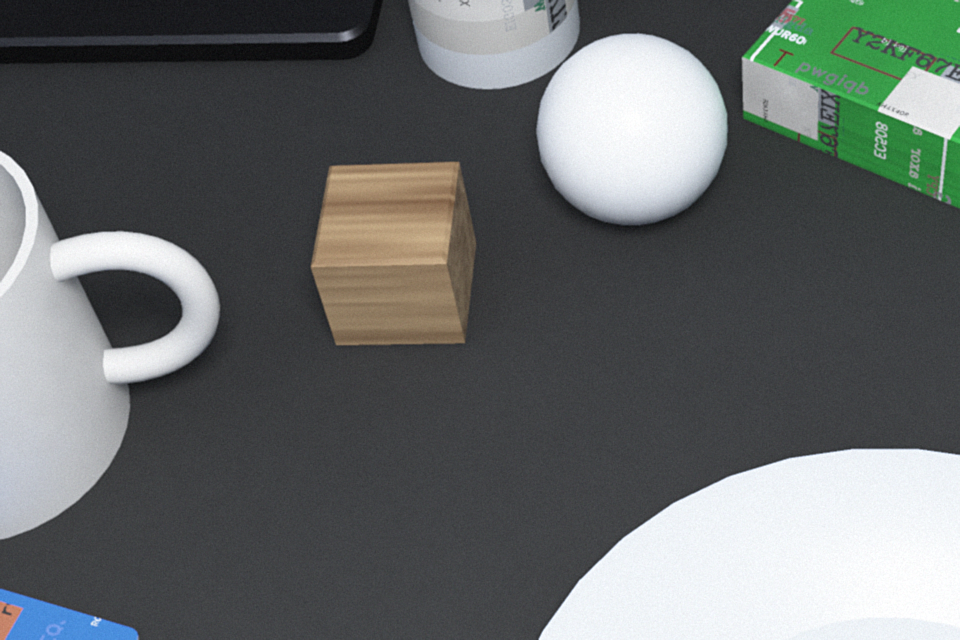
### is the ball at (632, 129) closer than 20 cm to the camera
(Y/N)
N

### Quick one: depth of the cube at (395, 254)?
The depth is 47.4 cm.

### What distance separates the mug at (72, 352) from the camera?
That's 46.0 cm.

